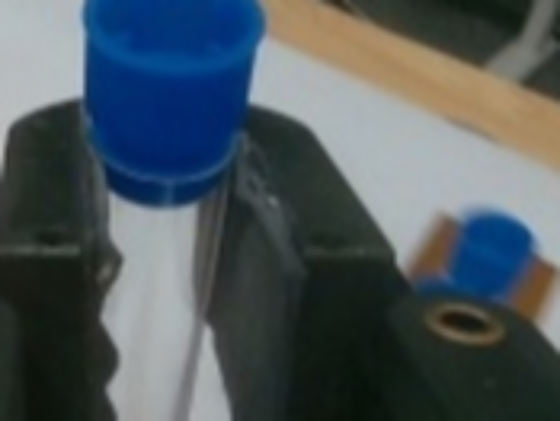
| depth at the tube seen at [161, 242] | 8.1cm |
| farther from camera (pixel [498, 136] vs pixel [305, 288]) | pixel [498, 136] |
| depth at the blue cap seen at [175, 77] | 6.5cm |
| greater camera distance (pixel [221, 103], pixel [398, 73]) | pixel [398, 73] |
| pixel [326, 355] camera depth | 8.0cm |
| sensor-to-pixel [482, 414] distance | 6.5cm |
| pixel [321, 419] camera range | 8.3cm |
